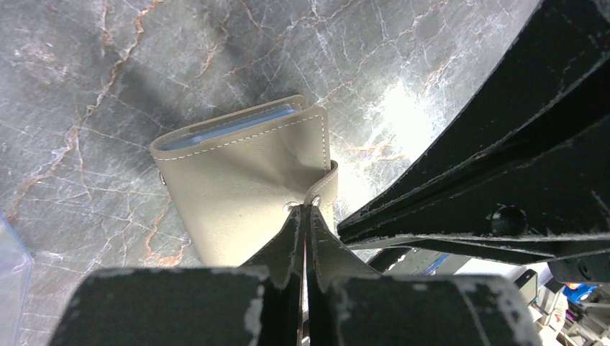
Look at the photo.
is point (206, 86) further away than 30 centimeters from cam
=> nope
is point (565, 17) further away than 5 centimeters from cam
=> yep
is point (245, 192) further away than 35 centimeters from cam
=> nope
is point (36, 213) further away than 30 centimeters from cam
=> nope
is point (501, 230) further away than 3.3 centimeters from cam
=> yep
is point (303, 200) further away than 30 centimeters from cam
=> nope
